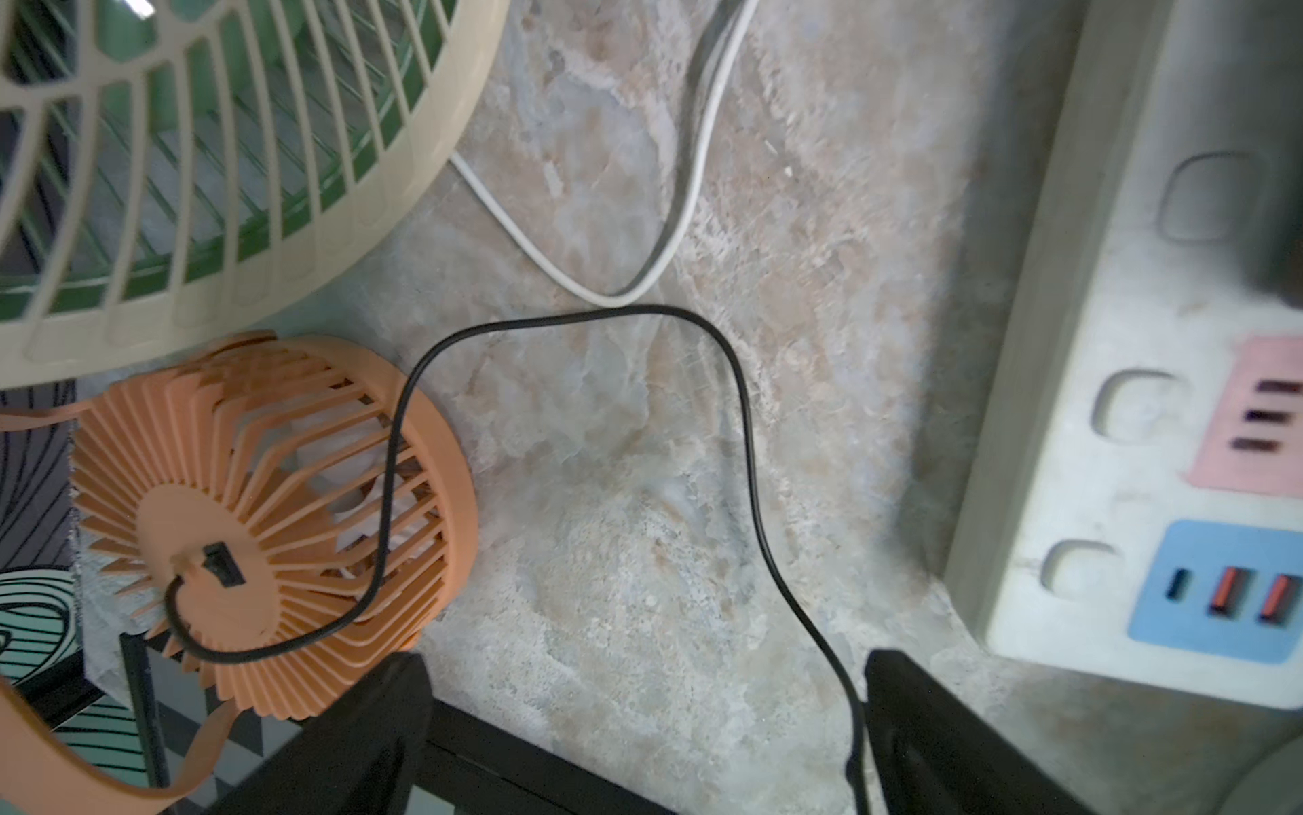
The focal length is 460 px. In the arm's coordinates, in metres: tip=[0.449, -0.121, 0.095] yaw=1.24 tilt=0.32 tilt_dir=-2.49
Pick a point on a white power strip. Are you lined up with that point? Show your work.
White power strip: pixel (1124, 567)
Spot straight below the gripper: (703, 493)
Gap right in the image ~ 0.111 m
Gap up in the image ~ 0.006 m (as if seen from straight overhead; perspective puts the point's pixel below the landing spot)
Image right, in the arm's axes = (cos(yaw), sin(yaw)) = (cos(1.24), sin(1.24)) = (0.325, 0.946)
Image up, in the arm's axes = (-sin(yaw), cos(yaw)) = (-0.946, 0.325)
Move = gap right * image right + gap up * image up = 0.111 * (0.325, 0.946) + 0.006 * (-0.946, 0.325) = (0.030, 0.107) m
Target = tip + move = (0.449, -0.121) + (0.030, 0.107) = (0.479, -0.014) m
Length of the move = sqrt(0.030**2 + 0.107**2) = 0.111 m
Lined up (within 0.02 m)? 0.111 >= 0.02, so no
